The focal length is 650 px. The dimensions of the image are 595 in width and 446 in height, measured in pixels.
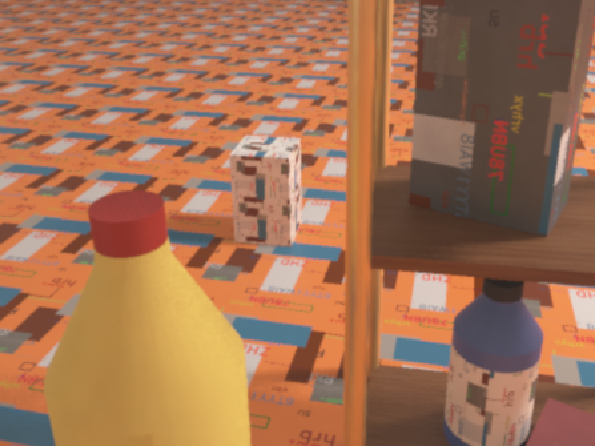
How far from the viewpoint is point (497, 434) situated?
51.3 cm

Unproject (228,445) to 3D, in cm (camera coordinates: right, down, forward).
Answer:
(-3.0, 9.6, 29.1)

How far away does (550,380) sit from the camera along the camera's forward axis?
62.8 centimetres

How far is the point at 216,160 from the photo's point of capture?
45.34 inches

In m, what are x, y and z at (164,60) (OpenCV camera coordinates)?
(-0.388, -0.473, 1.864)

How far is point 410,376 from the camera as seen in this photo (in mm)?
622

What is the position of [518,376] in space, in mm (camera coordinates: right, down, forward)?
(164, 113, 488)

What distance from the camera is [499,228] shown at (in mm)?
438

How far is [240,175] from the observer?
0.83 metres

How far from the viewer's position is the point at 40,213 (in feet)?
3.19

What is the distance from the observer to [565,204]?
462 millimetres

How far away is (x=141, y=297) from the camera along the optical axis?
0.26m
